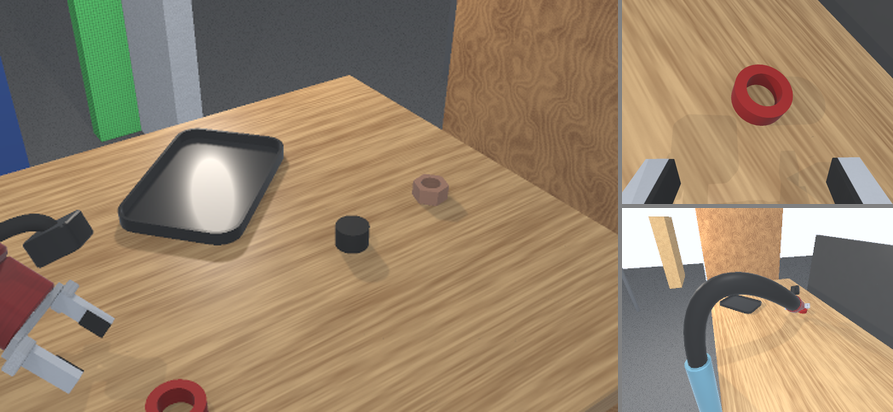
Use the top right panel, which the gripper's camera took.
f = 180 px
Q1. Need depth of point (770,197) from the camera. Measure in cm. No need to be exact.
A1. 14 centimeters.

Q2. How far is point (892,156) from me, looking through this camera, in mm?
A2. 185 millimeters.

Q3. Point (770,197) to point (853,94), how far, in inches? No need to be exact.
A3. 6 inches.

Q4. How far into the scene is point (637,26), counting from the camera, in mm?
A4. 170 millimeters.

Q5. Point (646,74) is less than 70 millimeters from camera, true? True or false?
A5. False.

